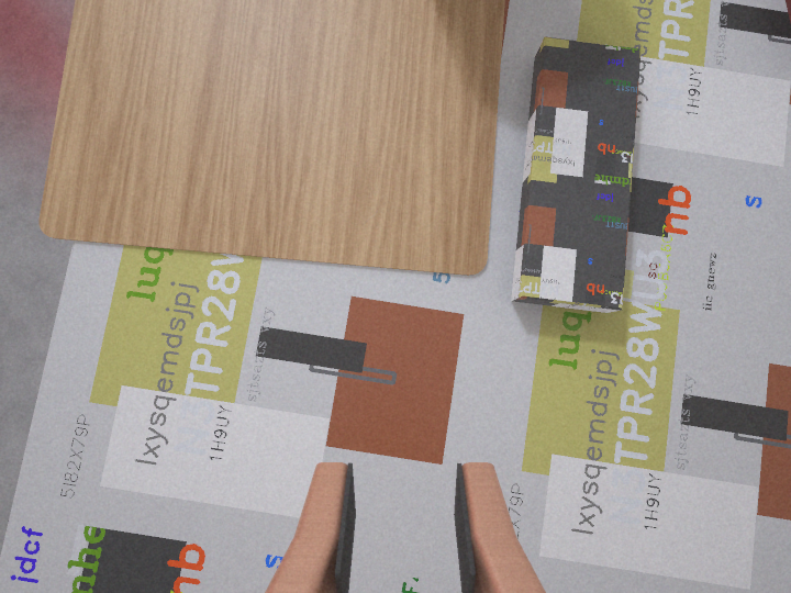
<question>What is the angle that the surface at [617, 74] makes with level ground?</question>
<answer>0°</answer>
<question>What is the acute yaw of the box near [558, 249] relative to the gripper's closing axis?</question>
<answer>83°</answer>
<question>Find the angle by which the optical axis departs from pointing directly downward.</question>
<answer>6°</answer>
